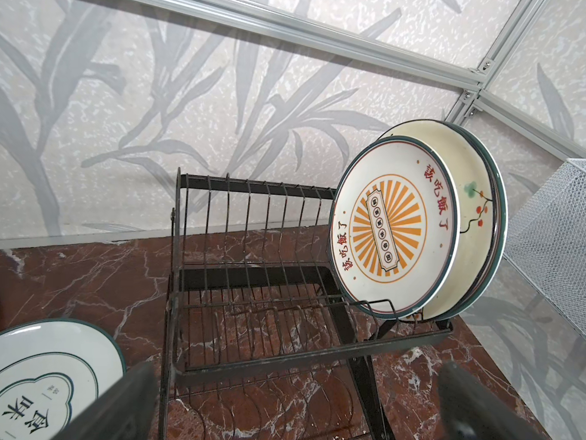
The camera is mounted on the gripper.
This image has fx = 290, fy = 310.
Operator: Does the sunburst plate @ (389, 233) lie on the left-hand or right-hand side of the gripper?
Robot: right
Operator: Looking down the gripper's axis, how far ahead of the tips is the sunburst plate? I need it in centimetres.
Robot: 21.1 cm
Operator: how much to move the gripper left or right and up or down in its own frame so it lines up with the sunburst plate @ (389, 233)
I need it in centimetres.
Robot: 10.2 cm right, 7.3 cm down
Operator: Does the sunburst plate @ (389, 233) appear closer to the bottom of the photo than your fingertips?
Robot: no
